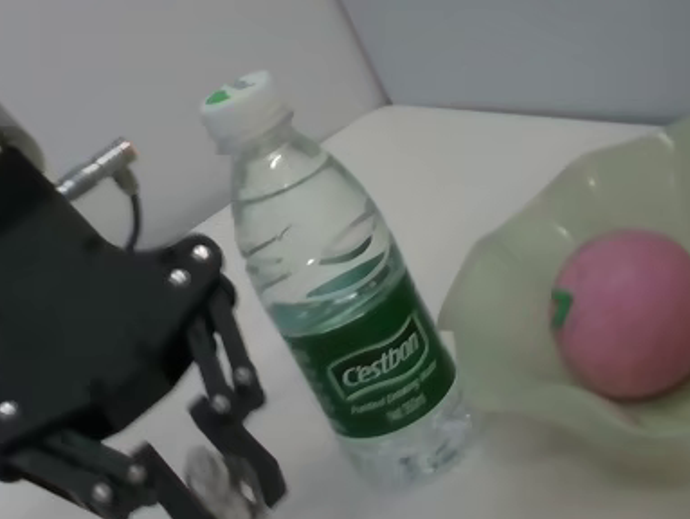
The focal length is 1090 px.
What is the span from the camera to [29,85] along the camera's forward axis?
80.3 centimetres

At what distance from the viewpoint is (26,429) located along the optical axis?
1.051 feet

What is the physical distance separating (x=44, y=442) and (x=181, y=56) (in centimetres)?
56.4

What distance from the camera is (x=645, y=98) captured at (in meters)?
0.657

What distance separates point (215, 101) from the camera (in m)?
0.406

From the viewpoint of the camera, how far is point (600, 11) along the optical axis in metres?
0.642

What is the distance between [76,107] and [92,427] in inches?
20.85

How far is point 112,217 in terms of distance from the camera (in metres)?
0.858

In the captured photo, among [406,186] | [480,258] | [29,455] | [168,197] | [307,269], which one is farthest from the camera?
[168,197]

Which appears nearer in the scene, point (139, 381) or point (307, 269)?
point (139, 381)

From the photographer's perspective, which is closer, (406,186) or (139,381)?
(139,381)

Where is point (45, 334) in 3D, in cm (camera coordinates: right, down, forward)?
(-9.2, 2.3, 33.4)

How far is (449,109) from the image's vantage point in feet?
2.785

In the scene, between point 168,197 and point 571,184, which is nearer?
point 571,184

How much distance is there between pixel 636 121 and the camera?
67.5cm

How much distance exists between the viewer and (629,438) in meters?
0.360

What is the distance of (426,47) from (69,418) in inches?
21.95

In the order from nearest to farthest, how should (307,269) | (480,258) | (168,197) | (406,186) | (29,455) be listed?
(29,455) → (307,269) → (480,258) → (406,186) → (168,197)

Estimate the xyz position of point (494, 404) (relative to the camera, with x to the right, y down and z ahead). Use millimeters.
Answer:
(54, 52, 399)

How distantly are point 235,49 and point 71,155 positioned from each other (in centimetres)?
15.5

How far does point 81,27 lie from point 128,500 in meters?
0.556

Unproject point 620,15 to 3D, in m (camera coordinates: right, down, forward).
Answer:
(0.158, -0.140, 0.631)

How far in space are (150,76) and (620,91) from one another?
363mm
